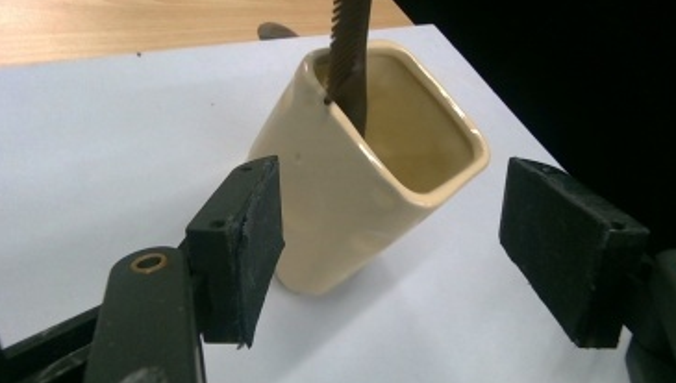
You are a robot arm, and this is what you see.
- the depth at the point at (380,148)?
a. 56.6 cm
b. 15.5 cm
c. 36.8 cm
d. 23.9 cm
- d.
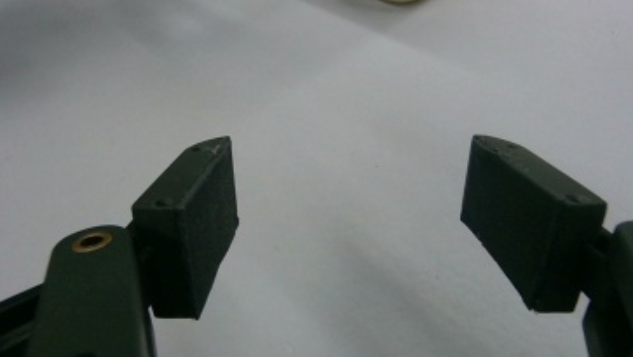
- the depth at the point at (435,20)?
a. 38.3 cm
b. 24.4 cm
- b.
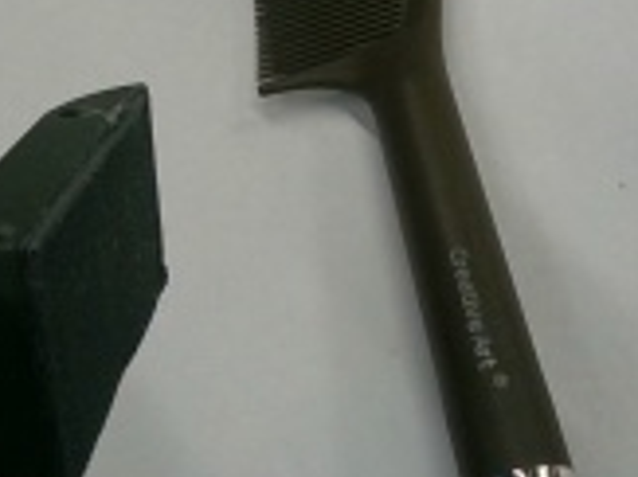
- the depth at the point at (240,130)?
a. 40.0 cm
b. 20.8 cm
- b.
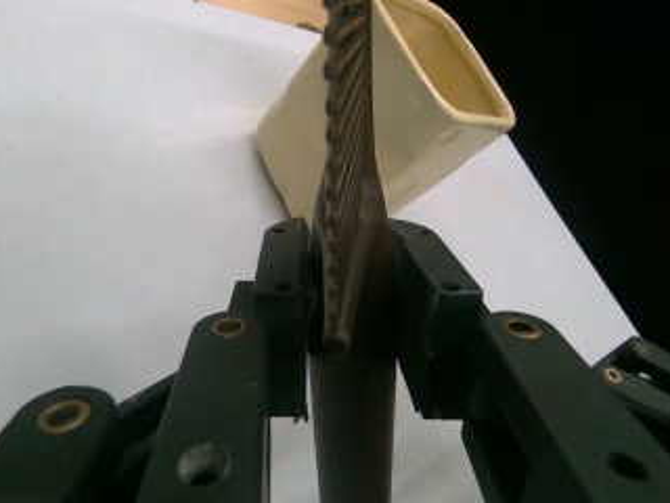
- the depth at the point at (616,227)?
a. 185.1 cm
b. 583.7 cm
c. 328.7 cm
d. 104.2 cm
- d.
